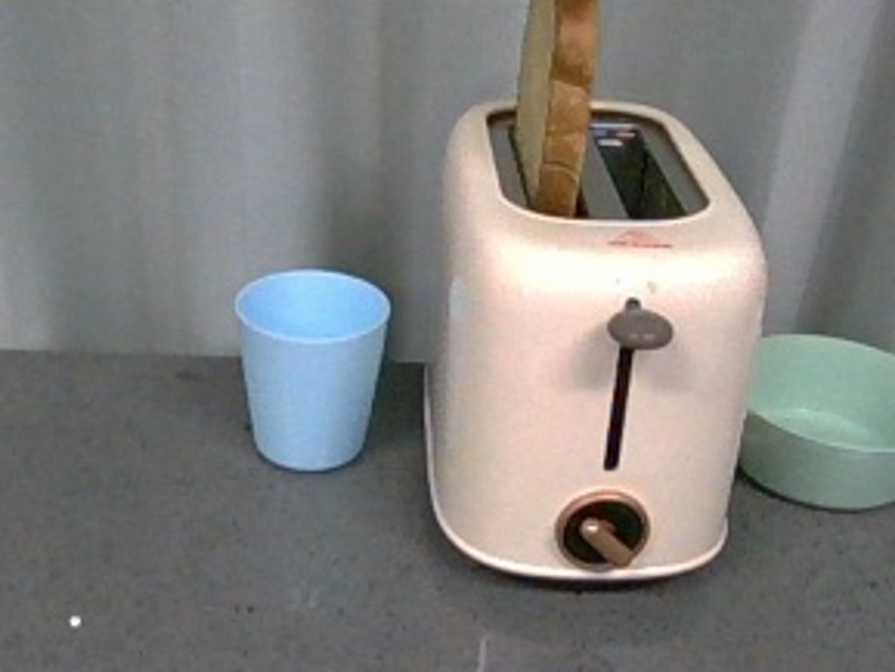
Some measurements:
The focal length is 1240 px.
Q1. Was the camera aimed too far left to have the blue cup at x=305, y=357 centred?
A1. no

Q2. Would a person facing the camera need to reach to their left to get the blue cup?
A2. no

